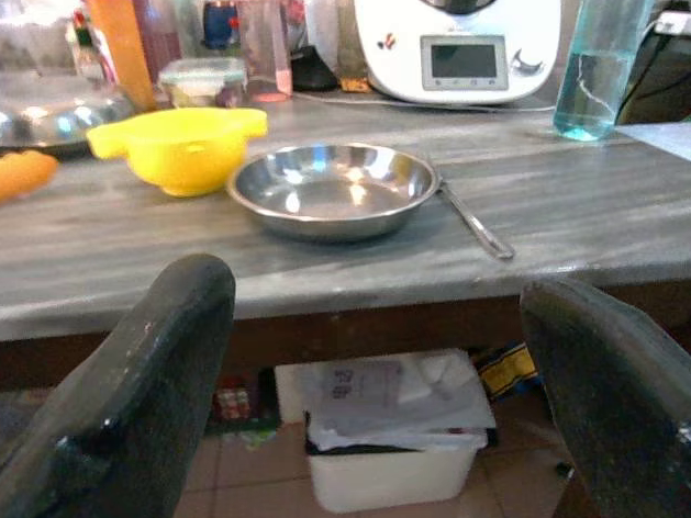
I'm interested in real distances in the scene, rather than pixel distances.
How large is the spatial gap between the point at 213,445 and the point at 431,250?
2.707 ft

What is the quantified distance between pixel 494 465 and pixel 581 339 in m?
0.95

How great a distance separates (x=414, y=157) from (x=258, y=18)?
1.325 feet

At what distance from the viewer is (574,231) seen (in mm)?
328

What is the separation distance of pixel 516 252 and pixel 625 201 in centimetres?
14.7

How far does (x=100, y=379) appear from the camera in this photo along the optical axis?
60mm

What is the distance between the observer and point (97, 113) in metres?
0.47

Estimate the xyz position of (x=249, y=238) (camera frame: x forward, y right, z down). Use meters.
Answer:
(0.318, -0.068, -0.014)

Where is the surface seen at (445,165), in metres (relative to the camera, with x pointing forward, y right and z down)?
(0.439, 0.098, -0.092)

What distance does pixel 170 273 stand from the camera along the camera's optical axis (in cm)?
8.6

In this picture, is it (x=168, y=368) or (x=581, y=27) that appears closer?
(x=168, y=368)

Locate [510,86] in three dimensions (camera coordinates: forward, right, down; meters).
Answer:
(0.621, 0.231, -0.242)

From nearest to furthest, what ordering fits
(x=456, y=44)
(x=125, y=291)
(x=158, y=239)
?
(x=125, y=291) < (x=158, y=239) < (x=456, y=44)

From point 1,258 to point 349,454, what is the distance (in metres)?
0.57

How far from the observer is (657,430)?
0.198ft

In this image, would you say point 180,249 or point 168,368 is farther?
point 180,249

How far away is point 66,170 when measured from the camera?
0.43 metres

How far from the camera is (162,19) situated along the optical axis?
0.64 meters

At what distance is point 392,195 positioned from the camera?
37.3 centimetres

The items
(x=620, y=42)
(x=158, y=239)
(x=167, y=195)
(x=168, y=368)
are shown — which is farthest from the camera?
(x=620, y=42)

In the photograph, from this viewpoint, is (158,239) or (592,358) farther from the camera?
(158,239)

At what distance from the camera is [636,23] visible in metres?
0.46

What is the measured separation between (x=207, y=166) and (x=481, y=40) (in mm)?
474
